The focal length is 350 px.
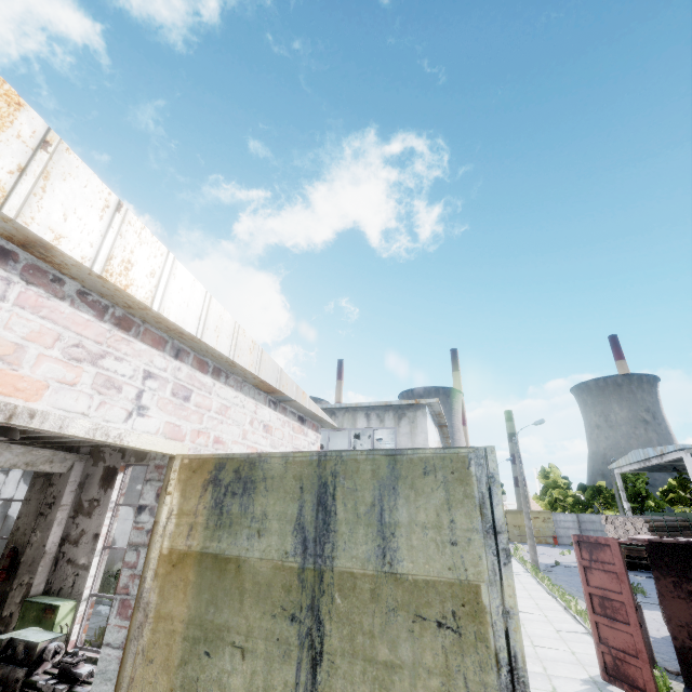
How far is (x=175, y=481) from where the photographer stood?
10.0 feet

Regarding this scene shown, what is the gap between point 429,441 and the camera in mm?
15906

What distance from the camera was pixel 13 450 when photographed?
6500 millimetres

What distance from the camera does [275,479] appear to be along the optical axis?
8.85 feet

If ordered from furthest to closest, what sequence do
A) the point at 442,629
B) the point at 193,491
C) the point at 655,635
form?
1. the point at 655,635
2. the point at 193,491
3. the point at 442,629

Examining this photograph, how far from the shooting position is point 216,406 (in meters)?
3.84

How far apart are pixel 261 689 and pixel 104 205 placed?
3.40 meters

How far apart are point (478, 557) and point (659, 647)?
14.7 meters

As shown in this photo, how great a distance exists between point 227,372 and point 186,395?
705 mm

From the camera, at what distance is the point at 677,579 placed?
27.8ft

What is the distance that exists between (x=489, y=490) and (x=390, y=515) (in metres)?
0.64

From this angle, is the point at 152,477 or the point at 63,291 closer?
the point at 63,291

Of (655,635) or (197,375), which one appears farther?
(655,635)

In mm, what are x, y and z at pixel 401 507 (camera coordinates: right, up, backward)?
(365, -1058, -2266)

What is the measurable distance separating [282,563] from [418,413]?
14096 mm

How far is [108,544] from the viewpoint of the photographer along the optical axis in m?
7.00

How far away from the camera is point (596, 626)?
27.6 feet

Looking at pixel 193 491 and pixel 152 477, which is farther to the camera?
pixel 152 477

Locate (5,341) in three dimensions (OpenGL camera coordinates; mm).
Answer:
(-2040, 29, -2076)

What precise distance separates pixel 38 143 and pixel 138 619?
3.41 m

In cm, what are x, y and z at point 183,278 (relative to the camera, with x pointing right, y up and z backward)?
(-150, 62, -320)

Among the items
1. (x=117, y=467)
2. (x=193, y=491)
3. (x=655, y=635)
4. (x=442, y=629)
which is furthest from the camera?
(x=655, y=635)

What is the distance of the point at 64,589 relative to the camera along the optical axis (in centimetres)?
661
